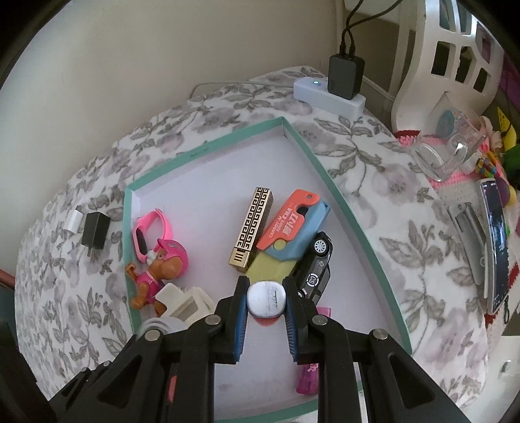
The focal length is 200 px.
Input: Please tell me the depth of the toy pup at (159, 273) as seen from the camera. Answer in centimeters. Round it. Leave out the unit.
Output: 16
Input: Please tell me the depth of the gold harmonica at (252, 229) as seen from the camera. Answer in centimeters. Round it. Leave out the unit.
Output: 18
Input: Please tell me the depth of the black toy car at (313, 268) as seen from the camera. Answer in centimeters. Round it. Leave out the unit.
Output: 14
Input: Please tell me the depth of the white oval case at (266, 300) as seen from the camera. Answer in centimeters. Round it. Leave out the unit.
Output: 10
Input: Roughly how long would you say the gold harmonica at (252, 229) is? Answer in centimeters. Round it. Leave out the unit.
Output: 8
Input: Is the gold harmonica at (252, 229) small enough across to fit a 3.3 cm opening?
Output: yep
